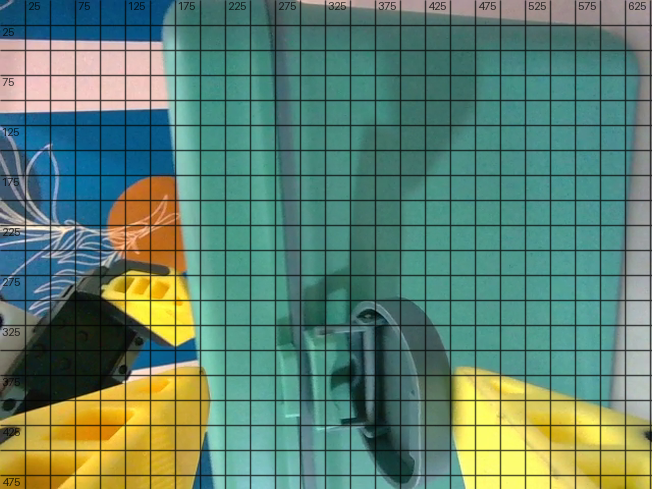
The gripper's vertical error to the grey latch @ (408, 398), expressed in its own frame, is 0.4 cm down.
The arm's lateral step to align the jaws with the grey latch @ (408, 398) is 1.9 cm to the right.
